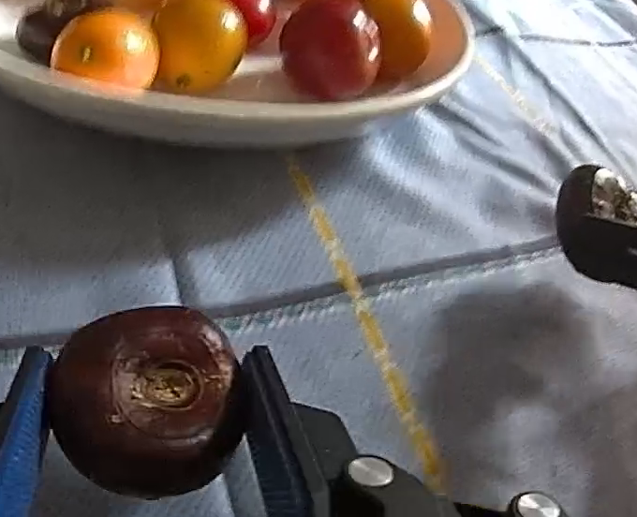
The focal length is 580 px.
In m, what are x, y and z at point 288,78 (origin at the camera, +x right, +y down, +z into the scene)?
(-0.010, -0.075, 0.236)

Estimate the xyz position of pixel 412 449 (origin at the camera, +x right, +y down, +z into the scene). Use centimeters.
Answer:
(2.8, 5.1, 15.2)

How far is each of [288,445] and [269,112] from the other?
104mm

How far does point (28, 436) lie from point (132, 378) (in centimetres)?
2.4

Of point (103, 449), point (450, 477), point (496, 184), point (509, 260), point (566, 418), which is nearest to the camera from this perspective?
point (103, 449)

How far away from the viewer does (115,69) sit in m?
0.165

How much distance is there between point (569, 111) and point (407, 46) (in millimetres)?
131

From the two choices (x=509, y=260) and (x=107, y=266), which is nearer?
(x=107, y=266)

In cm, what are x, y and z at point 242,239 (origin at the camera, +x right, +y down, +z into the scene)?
(-2.4, -0.6, 18.3)

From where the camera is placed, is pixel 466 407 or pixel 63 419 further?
pixel 466 407

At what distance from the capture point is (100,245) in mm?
167

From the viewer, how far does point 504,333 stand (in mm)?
187

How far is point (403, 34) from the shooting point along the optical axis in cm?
23.1

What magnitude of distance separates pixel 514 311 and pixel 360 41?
112 millimetres

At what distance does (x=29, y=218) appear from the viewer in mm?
166

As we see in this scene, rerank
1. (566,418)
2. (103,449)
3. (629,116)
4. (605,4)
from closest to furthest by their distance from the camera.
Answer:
(103,449), (566,418), (629,116), (605,4)

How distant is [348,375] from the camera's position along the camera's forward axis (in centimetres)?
16.2

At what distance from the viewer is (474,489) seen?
14.9 cm

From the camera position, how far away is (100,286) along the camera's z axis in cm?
15.8

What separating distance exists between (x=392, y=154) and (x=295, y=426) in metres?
0.156

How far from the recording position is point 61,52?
0.160 metres

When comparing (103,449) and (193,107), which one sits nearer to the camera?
(103,449)

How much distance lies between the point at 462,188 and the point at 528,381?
86 mm
